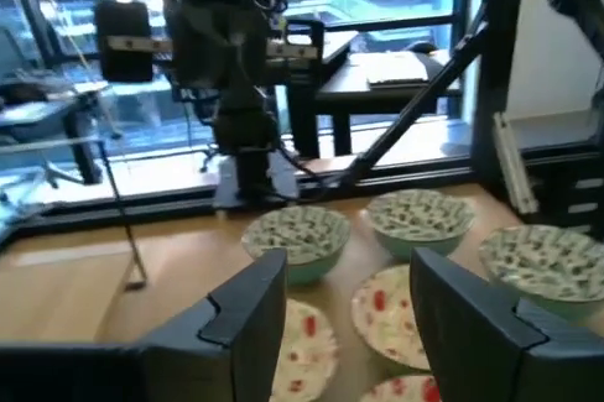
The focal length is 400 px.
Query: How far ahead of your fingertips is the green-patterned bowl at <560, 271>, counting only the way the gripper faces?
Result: 25.2cm in the pointing direction.
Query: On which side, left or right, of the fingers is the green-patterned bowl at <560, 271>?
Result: Right for the green-patterned bowl at <560, 271>.
